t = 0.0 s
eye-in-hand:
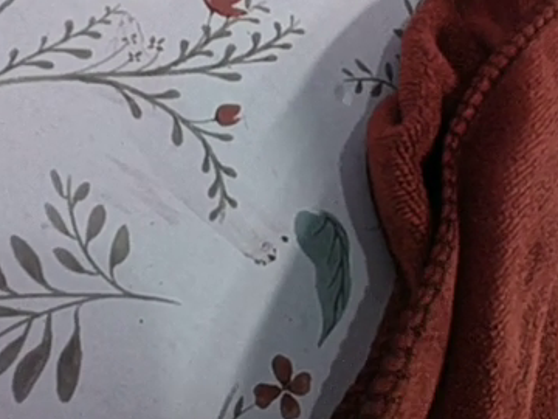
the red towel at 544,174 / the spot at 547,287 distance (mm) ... 32
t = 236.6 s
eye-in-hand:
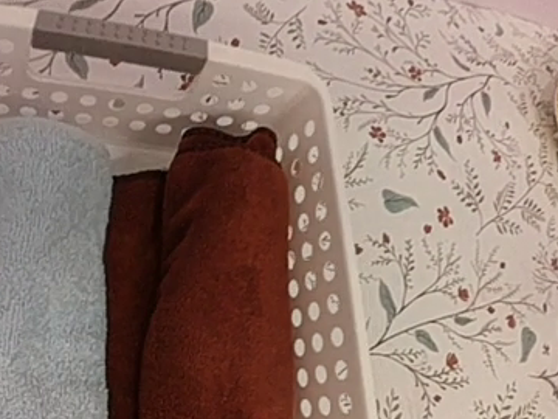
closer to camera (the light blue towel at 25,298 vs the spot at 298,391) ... light blue towel at 25,298
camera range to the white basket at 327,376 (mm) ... 228
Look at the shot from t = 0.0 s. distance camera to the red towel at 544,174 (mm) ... 122
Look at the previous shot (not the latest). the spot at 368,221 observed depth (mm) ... 122
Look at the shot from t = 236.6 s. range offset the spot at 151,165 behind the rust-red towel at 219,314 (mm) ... 73
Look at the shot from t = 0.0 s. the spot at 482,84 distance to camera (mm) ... 124
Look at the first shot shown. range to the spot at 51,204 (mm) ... 89
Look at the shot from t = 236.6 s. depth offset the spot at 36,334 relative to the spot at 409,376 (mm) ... -142
